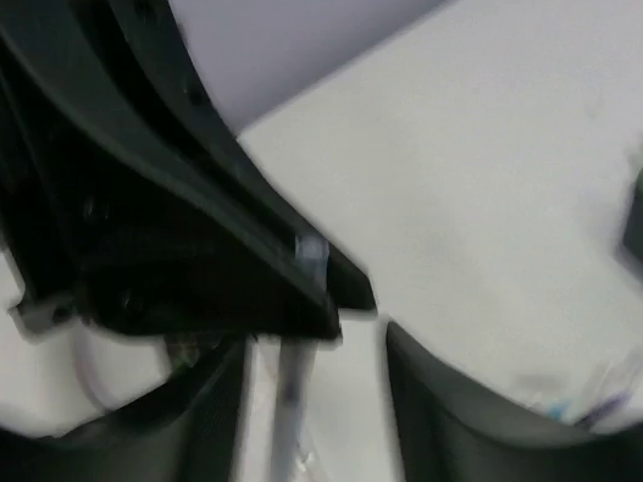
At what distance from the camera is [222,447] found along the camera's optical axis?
0.117m

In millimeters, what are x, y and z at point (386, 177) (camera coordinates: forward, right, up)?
(582, 78, 76)

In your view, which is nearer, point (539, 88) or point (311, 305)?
point (311, 305)

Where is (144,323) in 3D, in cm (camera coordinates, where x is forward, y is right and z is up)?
(13.2, -4.9, -2.3)

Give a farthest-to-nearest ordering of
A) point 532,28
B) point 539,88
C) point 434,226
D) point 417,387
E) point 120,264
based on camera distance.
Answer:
1. point 532,28
2. point 539,88
3. point 434,226
4. point 120,264
5. point 417,387

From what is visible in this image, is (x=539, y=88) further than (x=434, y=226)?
Yes

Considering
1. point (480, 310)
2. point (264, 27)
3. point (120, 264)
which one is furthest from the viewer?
point (264, 27)

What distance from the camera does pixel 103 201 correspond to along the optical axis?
121 millimetres

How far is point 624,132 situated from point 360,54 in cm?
38.2

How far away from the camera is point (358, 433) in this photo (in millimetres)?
445

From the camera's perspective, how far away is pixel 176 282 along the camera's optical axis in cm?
12.1

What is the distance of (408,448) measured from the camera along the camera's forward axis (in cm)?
11.6

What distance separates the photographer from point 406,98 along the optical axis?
636 millimetres

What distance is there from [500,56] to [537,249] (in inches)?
11.09

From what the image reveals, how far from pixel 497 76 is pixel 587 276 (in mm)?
287

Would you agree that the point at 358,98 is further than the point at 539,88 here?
Yes

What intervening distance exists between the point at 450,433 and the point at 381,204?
49.5 cm

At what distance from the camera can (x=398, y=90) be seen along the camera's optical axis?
25.49 inches

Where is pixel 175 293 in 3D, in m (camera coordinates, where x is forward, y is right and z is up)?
(0.123, -0.038, -0.014)

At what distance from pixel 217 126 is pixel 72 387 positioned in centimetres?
56.7

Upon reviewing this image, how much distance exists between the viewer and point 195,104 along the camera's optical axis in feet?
0.451

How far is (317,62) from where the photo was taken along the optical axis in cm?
75.5

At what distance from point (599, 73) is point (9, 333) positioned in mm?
836
